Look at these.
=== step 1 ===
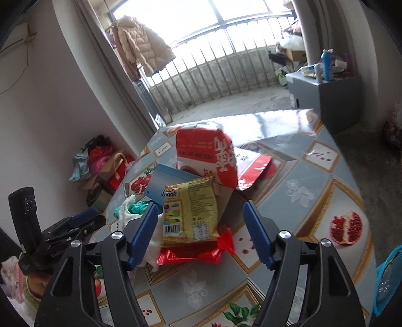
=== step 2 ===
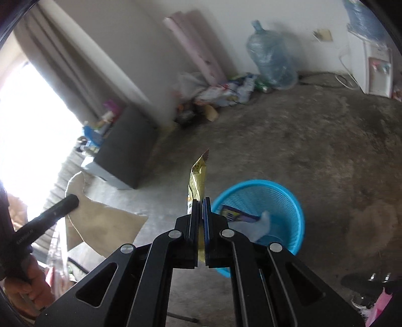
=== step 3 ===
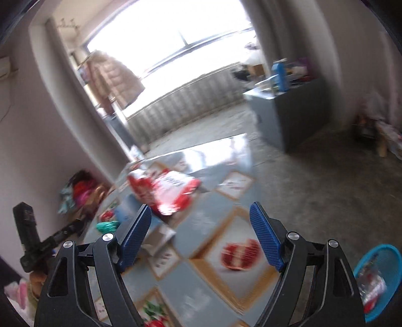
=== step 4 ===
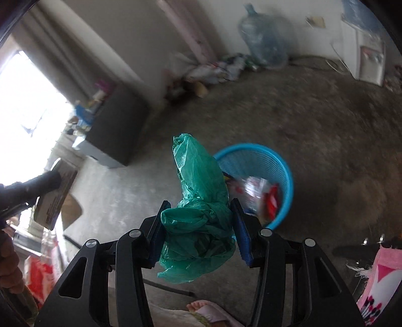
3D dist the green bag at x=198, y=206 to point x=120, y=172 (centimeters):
118.5
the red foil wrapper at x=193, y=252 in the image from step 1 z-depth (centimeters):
19.2
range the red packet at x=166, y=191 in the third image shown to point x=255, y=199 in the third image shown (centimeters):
23.4
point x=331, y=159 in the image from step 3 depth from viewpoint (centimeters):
70.5
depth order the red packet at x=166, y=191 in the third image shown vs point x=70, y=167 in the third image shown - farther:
point x=70, y=167 in the third image shown
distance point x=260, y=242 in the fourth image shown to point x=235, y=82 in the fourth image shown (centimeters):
107.4
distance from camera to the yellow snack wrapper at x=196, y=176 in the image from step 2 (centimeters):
13.3
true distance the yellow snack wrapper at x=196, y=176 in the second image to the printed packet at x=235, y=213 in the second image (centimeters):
32.7
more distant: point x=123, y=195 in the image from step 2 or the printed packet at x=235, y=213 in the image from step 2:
point x=123, y=195 in the image from step 2
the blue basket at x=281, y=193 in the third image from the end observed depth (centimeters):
32.8
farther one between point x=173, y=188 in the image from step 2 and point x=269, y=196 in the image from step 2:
point x=173, y=188 in the image from step 2
